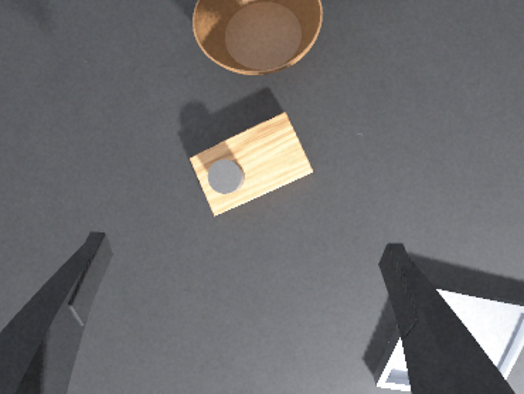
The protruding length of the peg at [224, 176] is 0.4 inches.
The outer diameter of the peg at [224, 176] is 0.7 inches.
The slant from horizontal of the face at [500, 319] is 0°.
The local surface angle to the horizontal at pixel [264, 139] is 0°.
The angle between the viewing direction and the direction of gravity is 8°.
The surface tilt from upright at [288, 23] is 89°.
